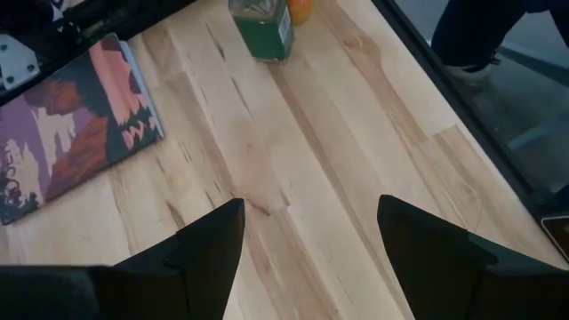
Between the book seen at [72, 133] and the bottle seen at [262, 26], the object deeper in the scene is the book.
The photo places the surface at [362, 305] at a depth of 0.255 m.
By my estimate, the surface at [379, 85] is 0.300 m from the camera.
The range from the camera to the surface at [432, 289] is 0.074 m.
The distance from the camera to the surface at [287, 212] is 0.286 m.
